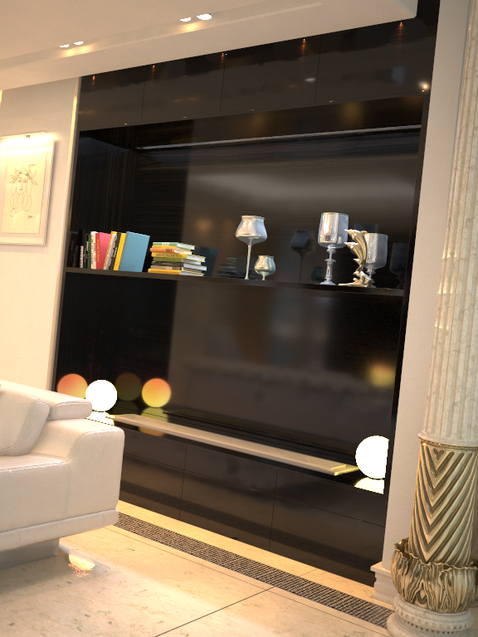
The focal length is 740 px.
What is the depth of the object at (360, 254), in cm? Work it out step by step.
Edge pixels: (359, 230), (355, 286)
Actual span ≈ 28.5 cm
Apparent span = √((359 − 355)² + (286 − 230)²) = 56 px
Depth = focal length × actual span / apparent span = 740 × 28.5 / 56 = 376.6 cm
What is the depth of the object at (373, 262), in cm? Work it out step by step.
Edge pixels: (374, 232), (371, 285)
Actual span ≈ 28.1 cm
Apparent span = √((374 − 371)² + (285 − 232)²) = 53 px
Depth = focal length × actual span / apparent span = 740 × 28.1 / 53 = 392.3 cm
